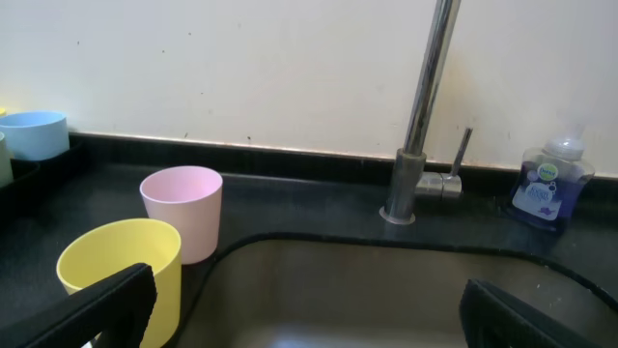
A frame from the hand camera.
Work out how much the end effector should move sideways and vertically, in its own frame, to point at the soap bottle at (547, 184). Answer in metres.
right: 0.300 m, then down: 0.121 m
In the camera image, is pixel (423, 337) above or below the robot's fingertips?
below
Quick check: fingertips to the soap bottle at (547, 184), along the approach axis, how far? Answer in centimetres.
28.4 cm
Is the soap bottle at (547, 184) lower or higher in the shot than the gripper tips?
higher
